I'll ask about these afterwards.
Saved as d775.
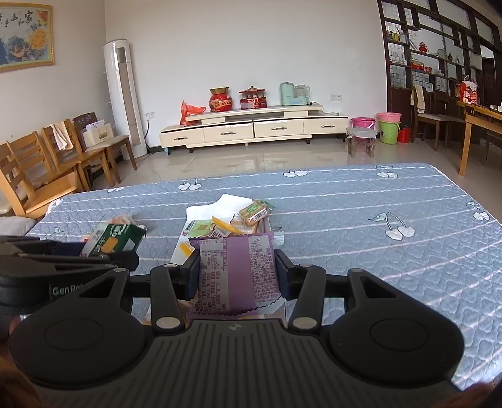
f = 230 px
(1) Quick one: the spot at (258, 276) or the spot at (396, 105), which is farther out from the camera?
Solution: The spot at (396, 105) is further away.
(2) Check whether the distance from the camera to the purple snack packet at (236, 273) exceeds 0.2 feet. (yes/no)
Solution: Yes.
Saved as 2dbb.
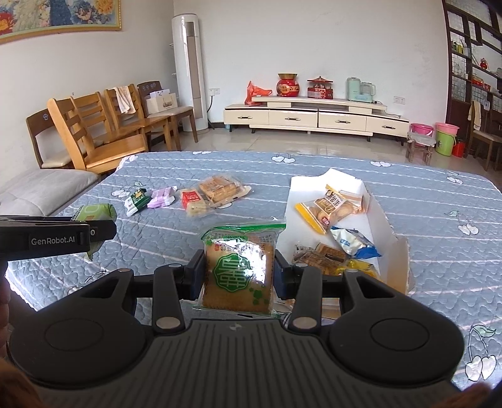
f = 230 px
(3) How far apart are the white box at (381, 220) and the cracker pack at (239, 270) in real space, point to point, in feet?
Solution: 1.0 feet
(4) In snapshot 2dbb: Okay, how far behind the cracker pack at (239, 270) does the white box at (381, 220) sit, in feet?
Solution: About 0.7 feet.
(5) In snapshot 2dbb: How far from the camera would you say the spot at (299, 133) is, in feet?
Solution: It's roughly 8.5 feet from the lens.
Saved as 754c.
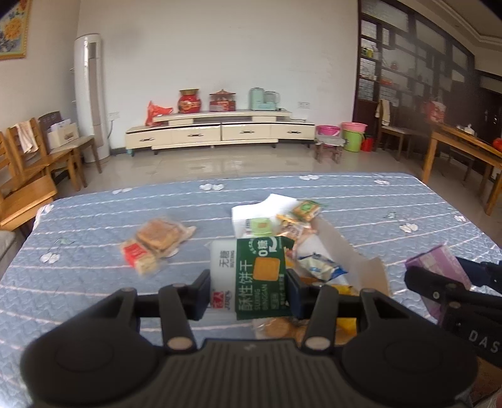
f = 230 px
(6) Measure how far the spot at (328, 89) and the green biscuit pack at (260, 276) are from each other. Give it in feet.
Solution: I get 10.3 feet.
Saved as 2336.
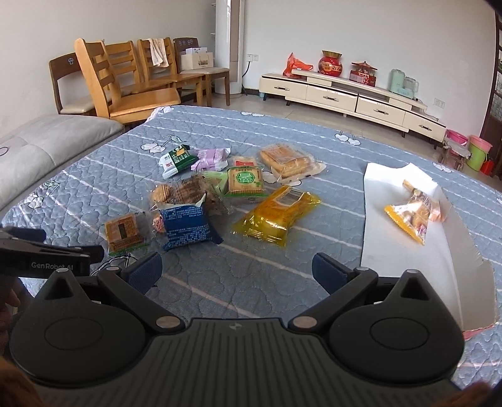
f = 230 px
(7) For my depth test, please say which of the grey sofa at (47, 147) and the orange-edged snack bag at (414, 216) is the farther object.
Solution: That would be the grey sofa.
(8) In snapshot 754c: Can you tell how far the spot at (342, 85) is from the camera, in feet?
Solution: It's about 8.4 feet away.
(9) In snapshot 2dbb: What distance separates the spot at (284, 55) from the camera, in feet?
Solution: Maybe 7.6 feet.
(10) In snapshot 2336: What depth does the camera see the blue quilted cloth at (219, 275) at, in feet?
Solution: Somewhere near 0.8 feet.
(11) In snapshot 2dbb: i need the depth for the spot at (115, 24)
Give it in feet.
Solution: Estimated at 5.2 feet.
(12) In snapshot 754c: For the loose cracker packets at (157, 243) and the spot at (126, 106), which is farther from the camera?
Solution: The spot at (126, 106) sits farther back.
